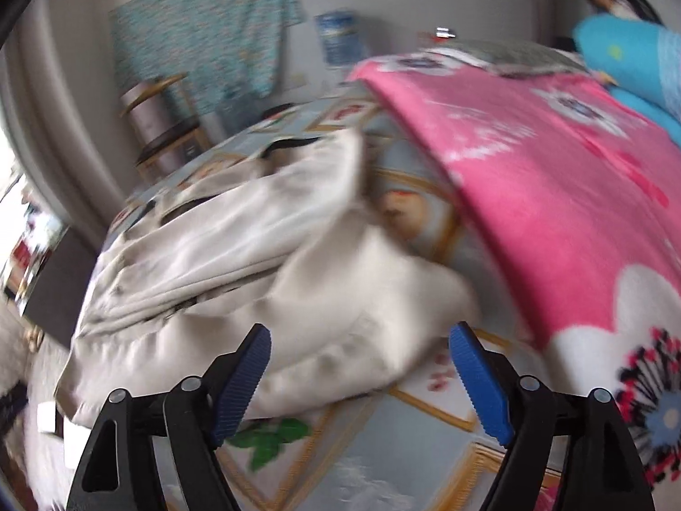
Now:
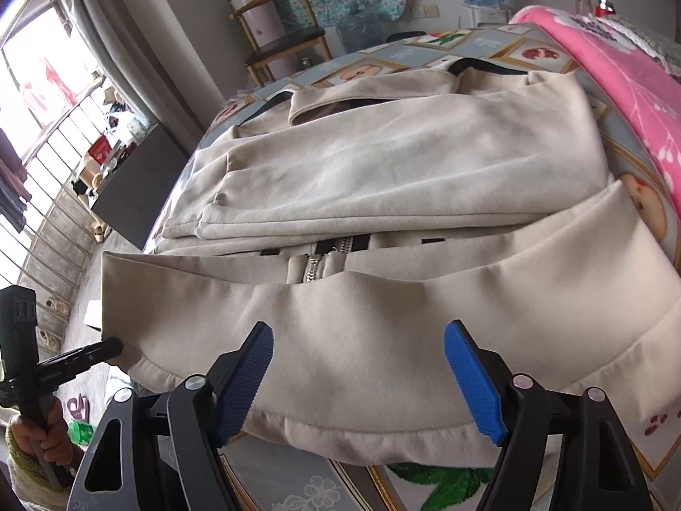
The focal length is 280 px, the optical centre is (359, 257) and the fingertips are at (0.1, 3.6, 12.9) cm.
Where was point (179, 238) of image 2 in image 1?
[95, 321]
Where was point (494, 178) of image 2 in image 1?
[267, 236]
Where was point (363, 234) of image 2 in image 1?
[195, 296]
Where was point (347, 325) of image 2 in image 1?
[182, 347]
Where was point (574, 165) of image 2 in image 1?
[327, 208]
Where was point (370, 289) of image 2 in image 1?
[192, 322]
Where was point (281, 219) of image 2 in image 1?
[149, 296]
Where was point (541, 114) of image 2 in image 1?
[323, 171]
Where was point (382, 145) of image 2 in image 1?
[208, 232]
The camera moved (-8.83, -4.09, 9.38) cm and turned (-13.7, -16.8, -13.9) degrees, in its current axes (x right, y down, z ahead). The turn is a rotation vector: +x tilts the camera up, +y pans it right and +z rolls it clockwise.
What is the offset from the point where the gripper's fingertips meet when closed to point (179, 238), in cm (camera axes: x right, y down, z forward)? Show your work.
Same point in image 1: (95, 321)
Lens distortion: too large to triangulate
Depth ≈ 24.1 cm
Right of the camera ≈ -18.2 cm
Down from the camera ≈ -2.0 cm
Offset = (right, down, depth) - fingertips = (-18.2, -2.0, 24.1) - (0.1, 3.6, 12.9) = (-18.3, -5.6, 11.2) cm
Between the fingers? no
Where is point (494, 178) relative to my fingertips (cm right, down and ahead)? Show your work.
Same point in image 1: (267, 236)
Lens distortion: too large to triangulate
Depth ≈ 15.9 cm
Right of the camera ≈ 8.6 cm
Down from the camera ≈ -5.1 cm
Offset = (right, down, depth) - fingertips = (8.6, -5.1, 15.9) - (0.1, 3.6, 12.9) = (8.5, -8.7, 3.0) cm
Between the fingers? no
